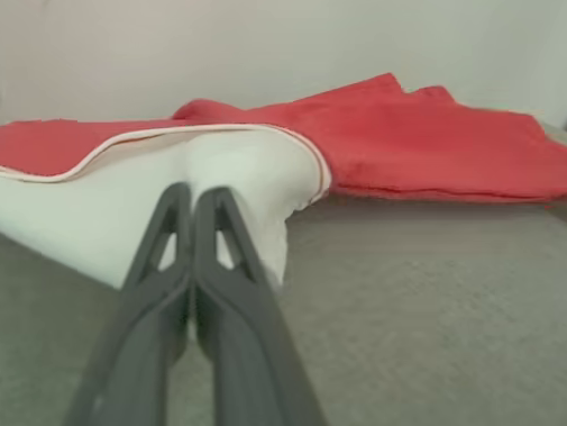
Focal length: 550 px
> What is the distance between the camera and the point at [58, 364]? Round it.
Approx. 13 centimetres.
> What is the distance between the camera and the point at [206, 46]? Round it.
Approx. 51 centimetres.
> What is the distance between the camera and the point at [39, 373]? Round it.
Approx. 13 centimetres.
